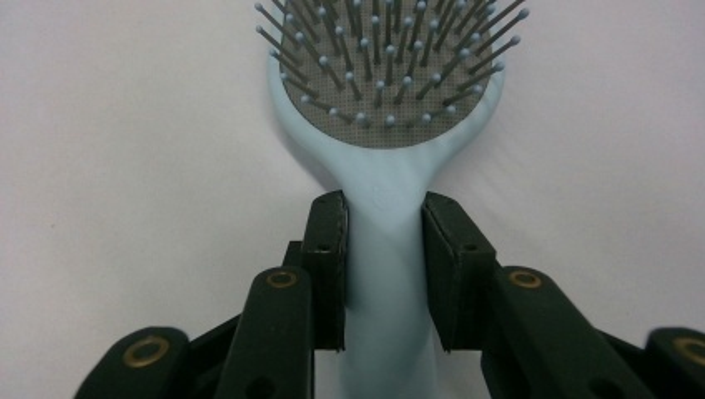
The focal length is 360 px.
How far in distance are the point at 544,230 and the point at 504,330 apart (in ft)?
0.212

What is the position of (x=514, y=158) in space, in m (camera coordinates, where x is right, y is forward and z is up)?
(0.054, 0.119, 0.013)

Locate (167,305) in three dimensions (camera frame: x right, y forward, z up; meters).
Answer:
(-0.055, 0.108, -0.032)

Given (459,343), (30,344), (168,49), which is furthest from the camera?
(168,49)

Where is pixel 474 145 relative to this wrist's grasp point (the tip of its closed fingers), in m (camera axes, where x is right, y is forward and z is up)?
(0.032, 0.008, 0.024)

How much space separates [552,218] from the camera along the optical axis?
0.377 feet

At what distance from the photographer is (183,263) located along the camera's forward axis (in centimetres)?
11.0

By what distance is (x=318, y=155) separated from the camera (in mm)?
92

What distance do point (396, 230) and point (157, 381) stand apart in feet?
0.182

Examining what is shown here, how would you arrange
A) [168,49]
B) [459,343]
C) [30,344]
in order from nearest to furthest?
[459,343] → [30,344] → [168,49]

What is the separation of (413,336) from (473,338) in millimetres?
15

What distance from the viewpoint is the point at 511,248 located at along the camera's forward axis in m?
0.113

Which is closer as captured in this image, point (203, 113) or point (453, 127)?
point (453, 127)

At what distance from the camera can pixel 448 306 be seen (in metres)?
0.074

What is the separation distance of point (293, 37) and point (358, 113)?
26 mm

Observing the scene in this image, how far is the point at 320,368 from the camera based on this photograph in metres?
0.085

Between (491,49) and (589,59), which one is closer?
(491,49)

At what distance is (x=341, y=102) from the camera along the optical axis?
91mm

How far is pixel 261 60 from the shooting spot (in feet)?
0.414

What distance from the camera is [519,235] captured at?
0.114 metres

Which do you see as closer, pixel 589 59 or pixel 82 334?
pixel 82 334

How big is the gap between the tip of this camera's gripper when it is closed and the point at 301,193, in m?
0.026

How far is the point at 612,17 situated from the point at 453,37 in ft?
0.281

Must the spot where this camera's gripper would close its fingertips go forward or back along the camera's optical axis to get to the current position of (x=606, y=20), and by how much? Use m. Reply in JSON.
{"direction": "forward", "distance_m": 0.019}

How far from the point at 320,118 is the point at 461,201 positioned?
0.054 meters

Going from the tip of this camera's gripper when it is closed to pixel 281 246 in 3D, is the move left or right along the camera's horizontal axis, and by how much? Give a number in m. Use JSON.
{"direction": "left", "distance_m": 0.030}

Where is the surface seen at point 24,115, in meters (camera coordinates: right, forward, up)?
(-0.110, 0.120, 0.028)
